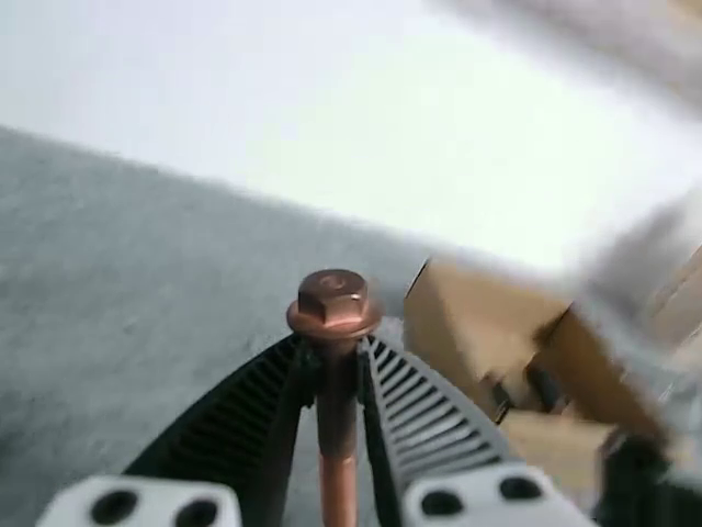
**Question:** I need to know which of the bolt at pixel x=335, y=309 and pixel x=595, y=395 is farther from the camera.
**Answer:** pixel x=595, y=395

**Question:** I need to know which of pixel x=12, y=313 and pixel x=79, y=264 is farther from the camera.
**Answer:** pixel x=79, y=264

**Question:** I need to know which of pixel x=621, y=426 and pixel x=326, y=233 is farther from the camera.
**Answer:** pixel x=326, y=233

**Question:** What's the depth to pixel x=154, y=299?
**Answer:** 29.8 centimetres

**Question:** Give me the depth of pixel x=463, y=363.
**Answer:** 30.9 centimetres

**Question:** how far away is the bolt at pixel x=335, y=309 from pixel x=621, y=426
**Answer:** 34.2 centimetres

